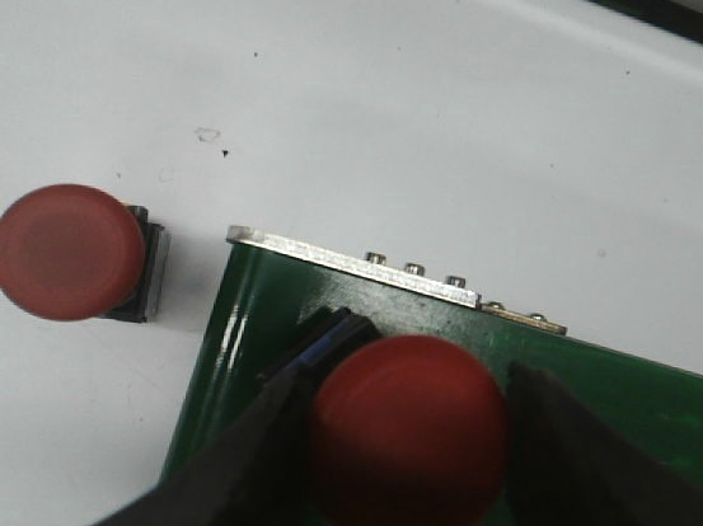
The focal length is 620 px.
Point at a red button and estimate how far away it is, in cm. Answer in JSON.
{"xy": [71, 243], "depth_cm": 17.3}
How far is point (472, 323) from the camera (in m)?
0.202
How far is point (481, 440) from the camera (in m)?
0.115
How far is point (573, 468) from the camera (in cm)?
8.7
